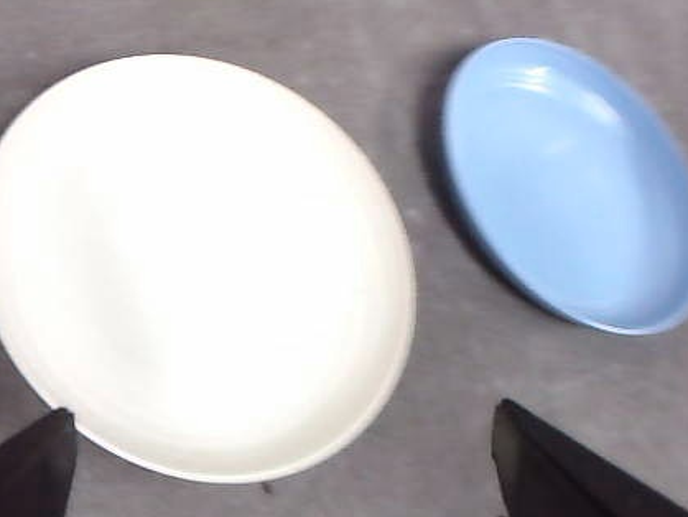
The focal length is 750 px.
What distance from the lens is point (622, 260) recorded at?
0.49 meters

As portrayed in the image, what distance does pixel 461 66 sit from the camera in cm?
45.9

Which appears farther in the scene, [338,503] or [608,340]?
[608,340]

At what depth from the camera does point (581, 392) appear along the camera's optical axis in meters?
0.44

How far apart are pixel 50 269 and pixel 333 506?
0.537 ft

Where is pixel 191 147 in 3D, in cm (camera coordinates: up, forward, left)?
(5.6, 36.7, 7.6)

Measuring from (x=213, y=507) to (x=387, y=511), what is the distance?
85mm

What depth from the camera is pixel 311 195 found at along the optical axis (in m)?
0.39

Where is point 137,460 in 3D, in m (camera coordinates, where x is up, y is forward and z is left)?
(-0.075, 0.276, 0.077)

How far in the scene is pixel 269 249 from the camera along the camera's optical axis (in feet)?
1.21

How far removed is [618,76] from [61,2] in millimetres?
406

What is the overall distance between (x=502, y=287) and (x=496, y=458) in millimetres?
324

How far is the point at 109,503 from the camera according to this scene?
11.58 inches

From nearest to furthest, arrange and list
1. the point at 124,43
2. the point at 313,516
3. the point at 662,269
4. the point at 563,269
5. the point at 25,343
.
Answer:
the point at 25,343 < the point at 313,516 < the point at 124,43 < the point at 563,269 < the point at 662,269

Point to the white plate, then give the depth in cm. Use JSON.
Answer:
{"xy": [193, 260], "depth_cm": 34.5}

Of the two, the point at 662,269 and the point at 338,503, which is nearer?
the point at 338,503

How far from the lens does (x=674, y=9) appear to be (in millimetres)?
656

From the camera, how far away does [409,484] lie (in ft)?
1.19
